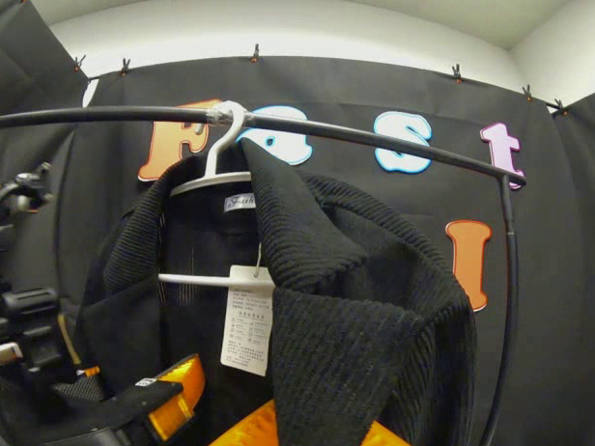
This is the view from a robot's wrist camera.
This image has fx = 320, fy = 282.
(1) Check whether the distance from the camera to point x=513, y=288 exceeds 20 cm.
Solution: yes
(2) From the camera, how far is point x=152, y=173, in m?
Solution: Point x=152, y=173 sits about 0.918 m away.
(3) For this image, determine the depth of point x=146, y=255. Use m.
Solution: I'd estimate 0.254 m.
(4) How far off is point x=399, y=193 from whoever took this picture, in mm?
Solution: It's about 921 mm away.
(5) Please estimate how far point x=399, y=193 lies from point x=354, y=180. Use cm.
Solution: Roughly 15.0 cm in a straight line.
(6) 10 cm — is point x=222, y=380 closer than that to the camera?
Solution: no
